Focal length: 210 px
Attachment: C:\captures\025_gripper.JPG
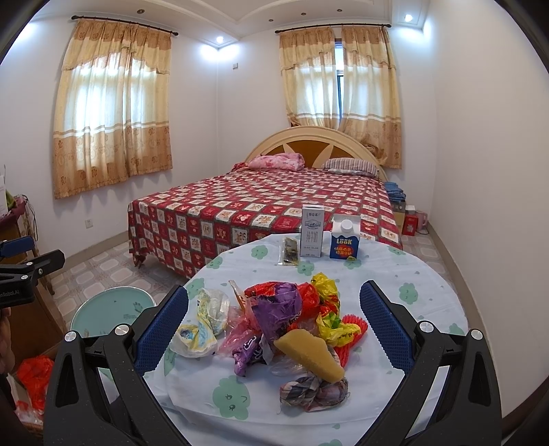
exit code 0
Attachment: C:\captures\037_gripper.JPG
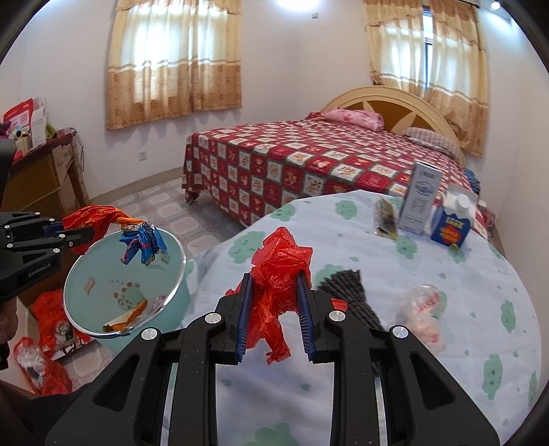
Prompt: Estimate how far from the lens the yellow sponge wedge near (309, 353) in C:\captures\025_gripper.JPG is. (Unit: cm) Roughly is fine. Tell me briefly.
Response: Depth: 18 cm.

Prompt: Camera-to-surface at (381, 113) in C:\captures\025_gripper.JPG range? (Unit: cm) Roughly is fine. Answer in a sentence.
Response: The depth is 203 cm.

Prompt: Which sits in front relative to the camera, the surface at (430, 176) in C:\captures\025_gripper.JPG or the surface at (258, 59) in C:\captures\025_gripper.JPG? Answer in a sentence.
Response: The surface at (430, 176) in C:\captures\025_gripper.JPG is closer to the camera.

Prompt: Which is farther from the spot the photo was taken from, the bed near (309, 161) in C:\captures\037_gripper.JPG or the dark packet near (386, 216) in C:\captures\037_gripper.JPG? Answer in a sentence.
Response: I think the bed.

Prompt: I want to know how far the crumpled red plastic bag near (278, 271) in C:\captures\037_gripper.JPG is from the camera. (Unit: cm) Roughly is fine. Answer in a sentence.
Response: That's 11 cm.

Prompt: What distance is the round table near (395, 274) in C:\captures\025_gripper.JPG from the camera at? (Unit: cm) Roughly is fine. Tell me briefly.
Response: Approximately 43 cm.

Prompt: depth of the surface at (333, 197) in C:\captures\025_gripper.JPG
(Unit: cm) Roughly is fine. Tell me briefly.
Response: Somewhere near 115 cm.

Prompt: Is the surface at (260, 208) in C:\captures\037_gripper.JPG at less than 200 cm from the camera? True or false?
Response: true

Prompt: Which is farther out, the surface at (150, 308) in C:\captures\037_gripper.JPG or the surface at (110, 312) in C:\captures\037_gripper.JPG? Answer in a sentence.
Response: The surface at (150, 308) in C:\captures\037_gripper.JPG is further away.

